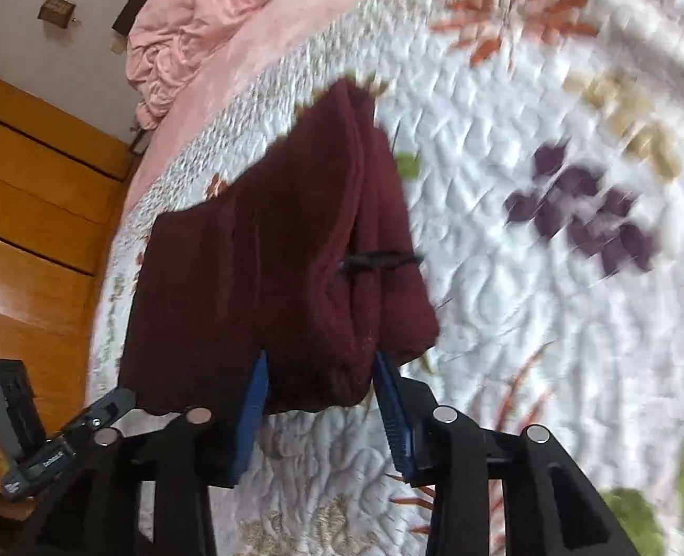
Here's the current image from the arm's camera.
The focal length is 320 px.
How far is it from the pants located at column 266, row 281 over to the black drawstring located at column 383, row 260?
Options: 10.8 cm | 4.0 cm | 17.7 cm | 6.6 cm
Answer: 6.6 cm
What's the distance to the pants located at column 266, row 281 from the camera position?
Options: 7.8 cm | 16.7 cm | 1.7 cm | 3.6 cm
Answer: 16.7 cm
How far away does the spot at column 386, row 366 sit from the point where this was shot?
Options: 10.5 cm | 15.0 cm | 7.4 cm
Answer: 10.5 cm
Please tell me the depth of the spot at column 417, row 66 as seen from the camera.
Options: 21.3 cm | 34.0 cm
Answer: 21.3 cm
Along the viewing direction, how far away is the spot at column 532, row 57?
Options: 70.0 cm | 32.3 cm | 14.9 cm | 6.9 cm
Answer: 14.9 cm
